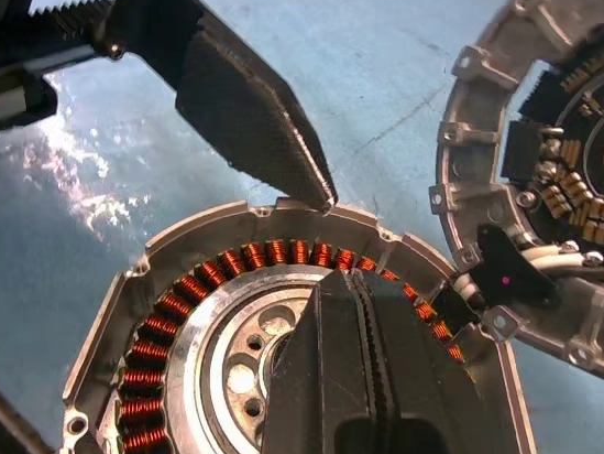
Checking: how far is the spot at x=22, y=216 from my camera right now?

Approx. 0.139 m

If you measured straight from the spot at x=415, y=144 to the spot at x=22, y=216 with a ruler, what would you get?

Approx. 0.156 m

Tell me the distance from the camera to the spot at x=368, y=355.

Approx. 0.067 m

